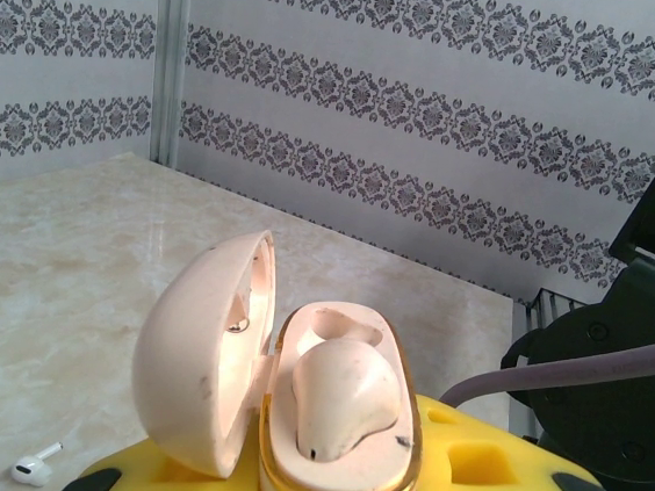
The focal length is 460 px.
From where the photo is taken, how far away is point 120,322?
433mm

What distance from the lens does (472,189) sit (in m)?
0.71

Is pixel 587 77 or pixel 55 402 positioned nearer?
pixel 55 402

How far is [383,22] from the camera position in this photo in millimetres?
681

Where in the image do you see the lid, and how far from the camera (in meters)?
(201, 345), 0.059 meters

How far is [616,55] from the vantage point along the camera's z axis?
58.8 centimetres

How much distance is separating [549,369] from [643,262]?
0.05 meters

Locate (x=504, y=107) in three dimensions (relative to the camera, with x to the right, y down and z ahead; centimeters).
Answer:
(25.5, -19.9, 65.6)

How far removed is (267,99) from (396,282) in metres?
0.40

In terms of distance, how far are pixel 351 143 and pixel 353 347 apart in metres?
0.72

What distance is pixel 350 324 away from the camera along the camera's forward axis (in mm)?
92

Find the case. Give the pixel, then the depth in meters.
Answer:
(339, 323), 0.093 meters

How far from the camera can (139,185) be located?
28.52 inches

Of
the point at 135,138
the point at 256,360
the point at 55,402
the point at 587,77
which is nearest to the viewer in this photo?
the point at 256,360

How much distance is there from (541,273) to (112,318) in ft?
2.00

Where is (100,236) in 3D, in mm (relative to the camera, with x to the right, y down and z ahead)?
(-280, -11, 563)

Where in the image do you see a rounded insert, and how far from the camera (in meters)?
(342,397), 0.058 meters

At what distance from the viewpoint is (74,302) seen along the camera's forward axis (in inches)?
17.45

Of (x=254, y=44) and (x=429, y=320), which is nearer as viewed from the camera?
(x=429, y=320)

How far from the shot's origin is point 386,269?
65.7 cm
